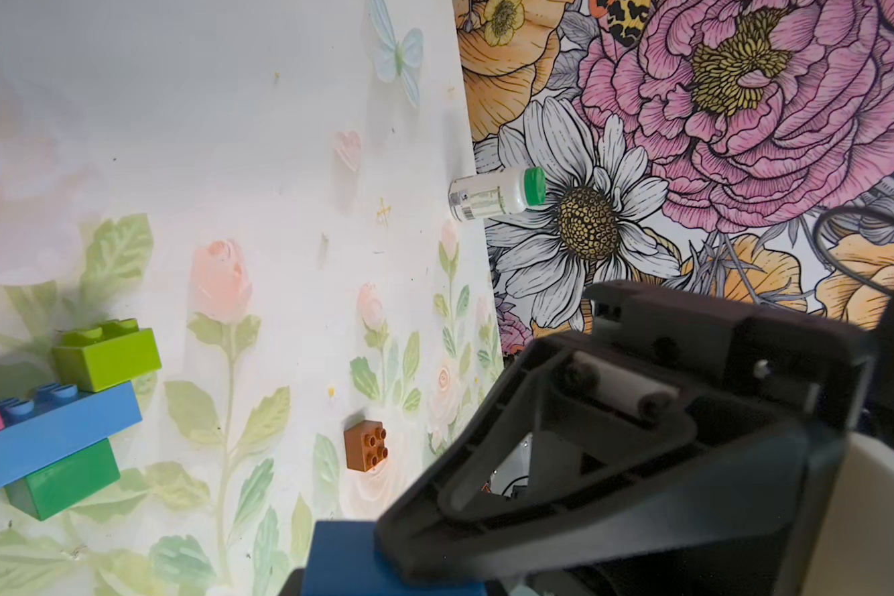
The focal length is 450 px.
**Give your best guess for how wide the lime brick near (103, 356) is. Use cm.**
2.7 centimetres

**Distance from the green cap near (537, 186) to the lime brick near (103, 356)? Use cm.**
45.1 centimetres

